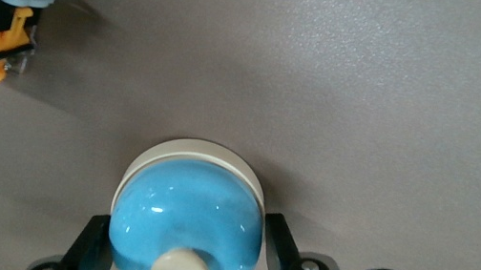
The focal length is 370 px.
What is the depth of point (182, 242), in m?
0.121
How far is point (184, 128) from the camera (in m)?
0.153
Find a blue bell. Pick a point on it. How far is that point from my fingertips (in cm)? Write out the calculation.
Where the fingertips would meet: at (187, 229), depth: about 16.4 cm
Blue bell: at (186, 232), depth: about 12.2 cm
Forward = object depth - fingertip depth = 12.2 - 16.4 = -4.2 cm
Right of the fingertips: about 0.2 cm
Down from the fingertips: about -1.4 cm
Straight-line distance = sqrt(forward^2 + right^2 + down^2) = sqrt((-4.2)^2 + 0.2^2 + (-1.4)^2) = 4.4 cm
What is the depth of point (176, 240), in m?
0.122
